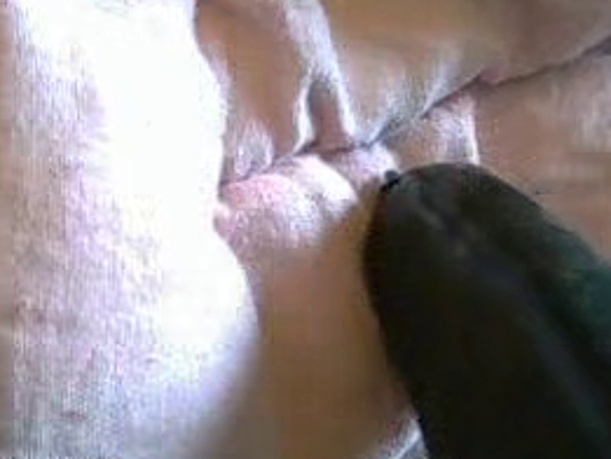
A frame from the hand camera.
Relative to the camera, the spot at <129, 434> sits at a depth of 2.9 inches.
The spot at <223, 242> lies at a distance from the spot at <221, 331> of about 0.4 inches.
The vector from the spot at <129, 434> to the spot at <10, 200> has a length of 0.8 inches.
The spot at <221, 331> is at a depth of 3.3 inches.
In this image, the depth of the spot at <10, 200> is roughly 2.7 inches.
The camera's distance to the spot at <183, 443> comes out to 3.2 inches.
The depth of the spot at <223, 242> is 3.5 inches.
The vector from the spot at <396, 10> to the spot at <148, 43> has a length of 1.1 inches.
